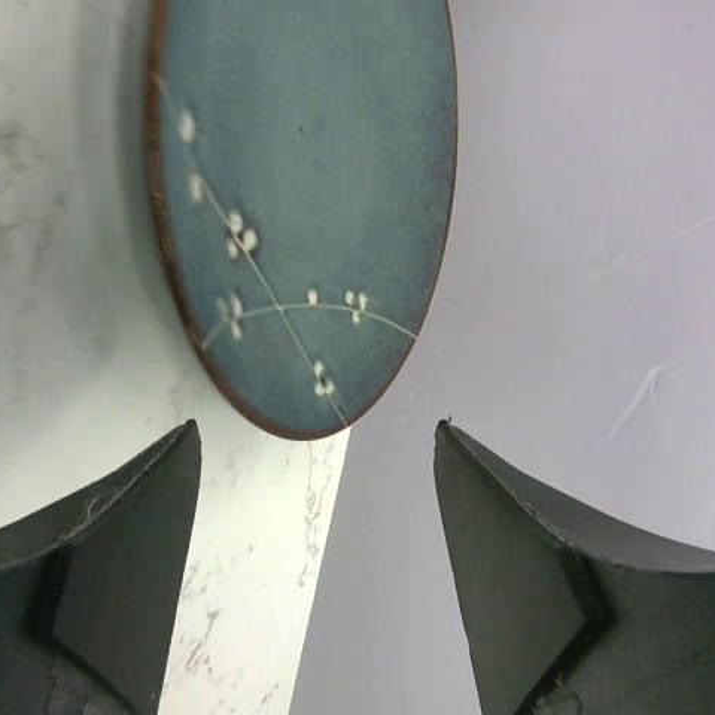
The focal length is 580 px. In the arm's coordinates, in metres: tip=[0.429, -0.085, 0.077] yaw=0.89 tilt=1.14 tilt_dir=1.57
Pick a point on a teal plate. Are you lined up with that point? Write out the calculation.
Teal plate: pixel (301, 115)
Going straight down, the gripper lands at: (135, 398)
Offset right in the picture: about 0.078 m
Offset up in the picture: about 0.091 m
Picture right, in the arm's axes = (cos(yaw), sin(yaw)) = (cos(0.89), sin(0.89)) = (0.629, 0.777)
Picture up, in the arm's axes = (-sin(yaw), cos(yaw)) = (-0.777, 0.629)
Move = offset right * picture right + offset up * picture up = 0.078 * (0.629, 0.777) + 0.091 * (-0.777, 0.629) = (-0.022, 0.118) m
New position = tip + move = (0.429, -0.085) + (-0.022, 0.118) = (0.407, 0.033) m
Length of the move = sqrt((-0.022)^2 + 0.118^2) = 0.120 m
Lined up (within 0.02 m)? 0.120 >= 0.02, so no
